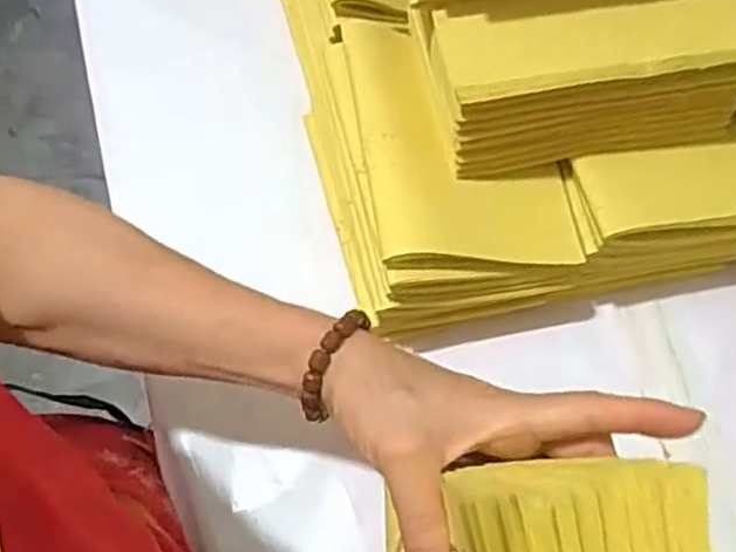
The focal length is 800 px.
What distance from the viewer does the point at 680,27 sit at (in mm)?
422

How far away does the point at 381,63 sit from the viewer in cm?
48.7

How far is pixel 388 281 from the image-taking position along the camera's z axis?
0.421 meters

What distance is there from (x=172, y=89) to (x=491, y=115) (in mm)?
358

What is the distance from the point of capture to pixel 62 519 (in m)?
0.254

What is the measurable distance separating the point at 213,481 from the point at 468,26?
0.291 metres

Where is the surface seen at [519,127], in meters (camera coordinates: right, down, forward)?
(0.077, -0.074, 0.418)

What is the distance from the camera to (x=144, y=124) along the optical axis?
70.2cm

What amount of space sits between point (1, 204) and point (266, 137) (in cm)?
37.6

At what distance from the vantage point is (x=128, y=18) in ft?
2.118

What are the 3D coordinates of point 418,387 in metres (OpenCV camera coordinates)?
(0.020, 0.045, 0.317)

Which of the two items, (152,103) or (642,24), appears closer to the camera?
(642,24)

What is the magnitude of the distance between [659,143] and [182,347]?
28.9 cm

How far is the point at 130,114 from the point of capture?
696 millimetres

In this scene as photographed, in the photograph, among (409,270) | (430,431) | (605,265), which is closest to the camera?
(430,431)

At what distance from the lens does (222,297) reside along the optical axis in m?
0.347

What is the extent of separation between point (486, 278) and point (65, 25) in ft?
5.084

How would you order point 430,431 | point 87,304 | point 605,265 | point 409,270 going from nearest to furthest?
point 430,431 → point 87,304 → point 409,270 → point 605,265

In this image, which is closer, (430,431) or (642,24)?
(430,431)

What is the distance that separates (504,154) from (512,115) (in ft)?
0.105

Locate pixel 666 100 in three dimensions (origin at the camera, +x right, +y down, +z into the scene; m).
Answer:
(0.154, -0.089, 0.426)

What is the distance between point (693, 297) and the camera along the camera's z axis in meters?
0.516

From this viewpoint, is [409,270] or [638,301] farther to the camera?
[638,301]
